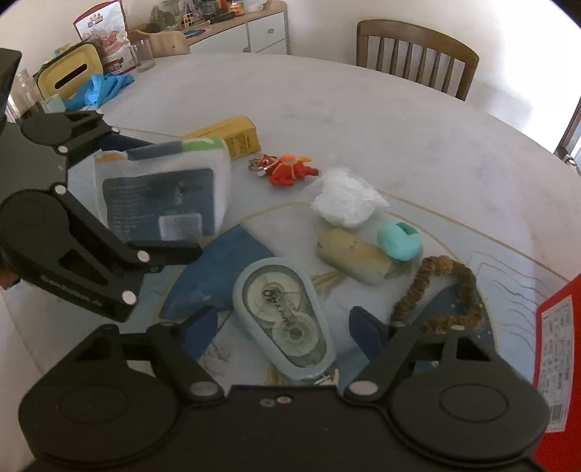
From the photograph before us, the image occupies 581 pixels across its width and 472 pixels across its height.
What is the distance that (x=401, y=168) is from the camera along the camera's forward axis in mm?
230

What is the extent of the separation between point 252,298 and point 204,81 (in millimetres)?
381

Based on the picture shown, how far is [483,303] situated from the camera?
15.6 cm

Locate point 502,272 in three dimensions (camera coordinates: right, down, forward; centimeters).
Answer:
(17.5, 2.0, 16.7)

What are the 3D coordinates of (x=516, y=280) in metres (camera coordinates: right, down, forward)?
(0.190, 0.027, 0.162)

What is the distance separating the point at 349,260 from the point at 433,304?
0.066 meters

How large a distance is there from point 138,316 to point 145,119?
11.60 inches

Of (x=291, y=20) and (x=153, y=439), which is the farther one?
(x=291, y=20)

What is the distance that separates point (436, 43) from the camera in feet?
1.932

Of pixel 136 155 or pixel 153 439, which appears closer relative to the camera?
pixel 153 439

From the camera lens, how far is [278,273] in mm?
166

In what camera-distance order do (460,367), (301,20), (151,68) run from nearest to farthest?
1. (460,367)
2. (151,68)
3. (301,20)

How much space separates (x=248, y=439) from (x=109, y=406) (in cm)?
3.2

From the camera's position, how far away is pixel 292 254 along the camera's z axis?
0.186 m

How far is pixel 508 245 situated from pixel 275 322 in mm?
210

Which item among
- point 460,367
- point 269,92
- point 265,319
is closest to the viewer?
point 460,367

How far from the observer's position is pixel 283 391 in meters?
0.057

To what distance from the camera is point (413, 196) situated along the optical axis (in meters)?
0.211

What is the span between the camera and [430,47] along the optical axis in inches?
24.07

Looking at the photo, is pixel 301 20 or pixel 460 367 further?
pixel 301 20

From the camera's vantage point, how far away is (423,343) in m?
0.076

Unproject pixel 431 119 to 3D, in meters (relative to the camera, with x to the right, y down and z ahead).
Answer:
(0.184, -0.163, 0.279)

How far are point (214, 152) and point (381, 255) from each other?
0.128m
